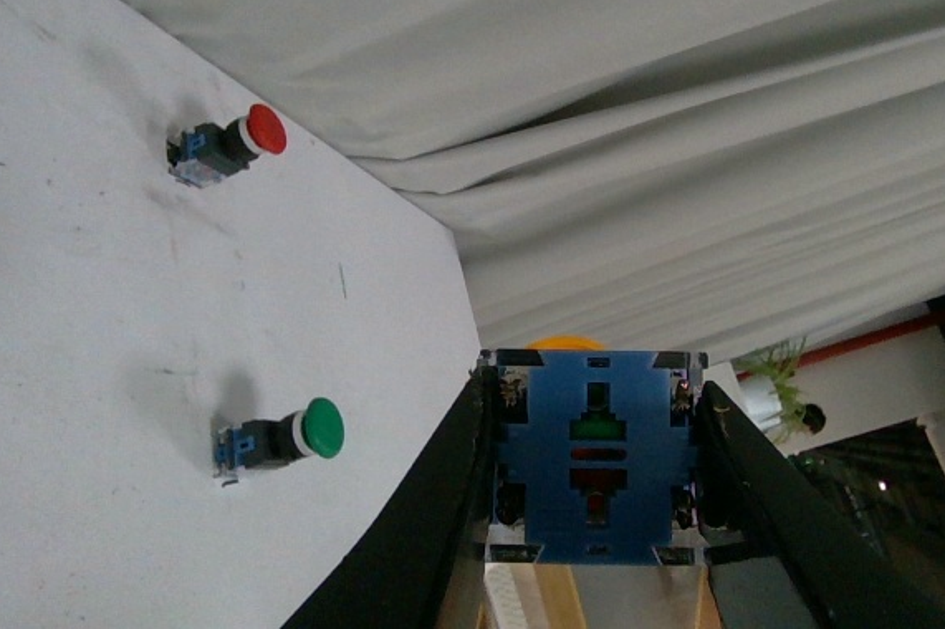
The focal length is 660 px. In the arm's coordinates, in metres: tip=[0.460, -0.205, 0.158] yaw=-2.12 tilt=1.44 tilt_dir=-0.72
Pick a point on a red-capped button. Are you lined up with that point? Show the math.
Red-capped button: pixel (265, 124)
Spot straight below the gripper: (582, 380)
Gap right in the picture ≈ 0.009 m (measured in the arm's xy plane; from this camera angle, the point appears left of the landing spot)
Gap up in the picture ≈ 0.281 m
Picture right, in the arm's axes = (cos(yaw), sin(yaw)) = (cos(-2.12), sin(-2.12)) = (-0.522, -0.853)
Picture up, in the arm's axes = (-sin(yaw), cos(yaw)) = (0.853, -0.522)
Move = gap right * picture right + gap up * picture up = 0.009 * (-0.522, -0.853) + 0.281 * (0.853, -0.522) = (0.235, -0.154) m
New position = tip + move = (0.460, -0.205) + (0.235, -0.154) = (0.695, -0.359) m
Distance to move = sqrt(0.235^2 + (-0.154)^2) = 0.281 m
Lined up (within 0.02 m)? 0.281 >= 0.02, so no
